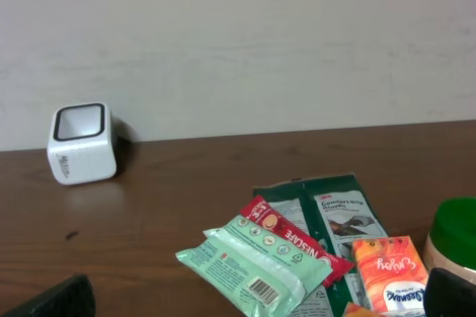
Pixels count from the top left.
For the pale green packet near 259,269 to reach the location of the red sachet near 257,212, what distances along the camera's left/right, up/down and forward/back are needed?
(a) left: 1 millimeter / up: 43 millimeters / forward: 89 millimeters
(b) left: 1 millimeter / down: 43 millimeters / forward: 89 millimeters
(a) left: 1 millimeter / up: 43 millimeters / forward: 89 millimeters
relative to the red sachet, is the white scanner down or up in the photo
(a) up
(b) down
(a) up
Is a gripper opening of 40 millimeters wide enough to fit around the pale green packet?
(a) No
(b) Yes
(a) No
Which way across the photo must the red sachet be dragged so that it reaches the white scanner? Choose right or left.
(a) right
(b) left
(b) left
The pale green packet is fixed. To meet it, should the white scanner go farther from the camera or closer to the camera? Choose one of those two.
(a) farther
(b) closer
(b) closer
